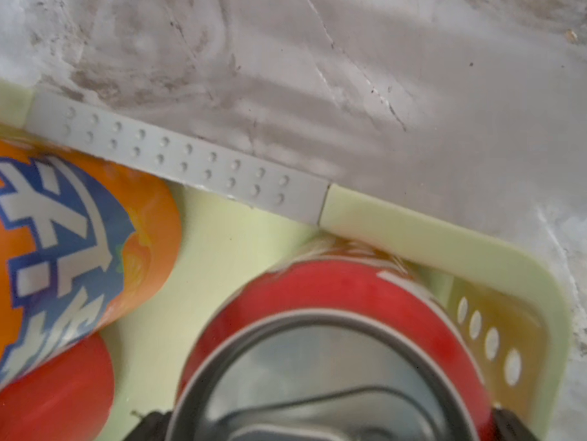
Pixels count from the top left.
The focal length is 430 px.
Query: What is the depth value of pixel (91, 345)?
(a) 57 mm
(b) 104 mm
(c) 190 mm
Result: c
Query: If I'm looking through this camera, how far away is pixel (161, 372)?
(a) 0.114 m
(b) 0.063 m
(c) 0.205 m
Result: c
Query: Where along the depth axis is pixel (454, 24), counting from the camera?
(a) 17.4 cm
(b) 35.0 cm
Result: a
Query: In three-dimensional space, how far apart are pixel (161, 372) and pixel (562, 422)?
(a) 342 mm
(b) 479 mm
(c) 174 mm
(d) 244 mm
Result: c
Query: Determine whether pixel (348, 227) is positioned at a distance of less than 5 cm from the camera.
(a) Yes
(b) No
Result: b
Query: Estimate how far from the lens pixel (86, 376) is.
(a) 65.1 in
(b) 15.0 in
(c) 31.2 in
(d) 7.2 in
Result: d
